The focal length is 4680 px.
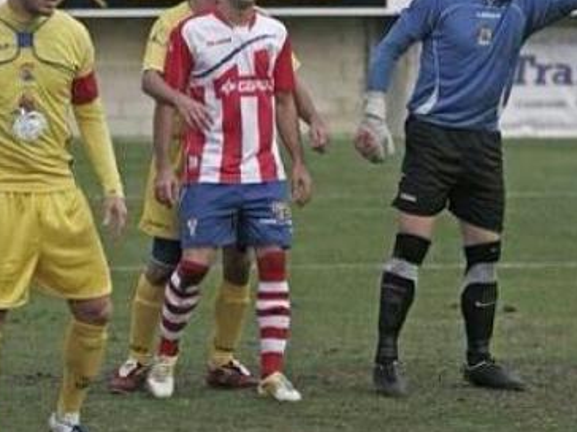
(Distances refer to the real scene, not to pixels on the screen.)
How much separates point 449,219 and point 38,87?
22.2m

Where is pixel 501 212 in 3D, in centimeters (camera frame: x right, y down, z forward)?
(92, -1, 2019)

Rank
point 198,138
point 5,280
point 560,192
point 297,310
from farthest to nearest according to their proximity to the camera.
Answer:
1. point 560,192
2. point 297,310
3. point 198,138
4. point 5,280

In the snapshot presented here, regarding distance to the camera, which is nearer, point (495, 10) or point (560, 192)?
point (495, 10)

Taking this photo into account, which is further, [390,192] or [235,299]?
[390,192]

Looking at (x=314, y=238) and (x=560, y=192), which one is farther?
(x=560, y=192)

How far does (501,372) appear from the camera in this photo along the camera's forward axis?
1960 cm

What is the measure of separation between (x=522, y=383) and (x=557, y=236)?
14442mm

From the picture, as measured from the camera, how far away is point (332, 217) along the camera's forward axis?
37.2 meters

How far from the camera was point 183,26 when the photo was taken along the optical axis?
18.8m

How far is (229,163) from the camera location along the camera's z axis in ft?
61.5

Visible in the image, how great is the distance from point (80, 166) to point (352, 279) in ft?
61.4

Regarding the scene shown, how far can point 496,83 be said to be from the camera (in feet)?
64.9

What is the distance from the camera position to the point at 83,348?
52.0 feet

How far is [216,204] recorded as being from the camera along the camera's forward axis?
1875cm

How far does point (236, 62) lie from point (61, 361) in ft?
8.95

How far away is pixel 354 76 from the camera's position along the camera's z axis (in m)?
60.0

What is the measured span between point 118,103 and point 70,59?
43847mm

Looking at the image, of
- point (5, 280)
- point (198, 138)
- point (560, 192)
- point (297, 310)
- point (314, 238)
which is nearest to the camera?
point (5, 280)

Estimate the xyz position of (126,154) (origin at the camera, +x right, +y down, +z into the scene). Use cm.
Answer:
(-181, -69, 5220)

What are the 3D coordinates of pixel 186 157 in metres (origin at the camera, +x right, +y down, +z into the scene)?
(-0.42, -0.24, 19.15)

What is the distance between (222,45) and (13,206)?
3.49 meters

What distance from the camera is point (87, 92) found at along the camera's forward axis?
15763 millimetres
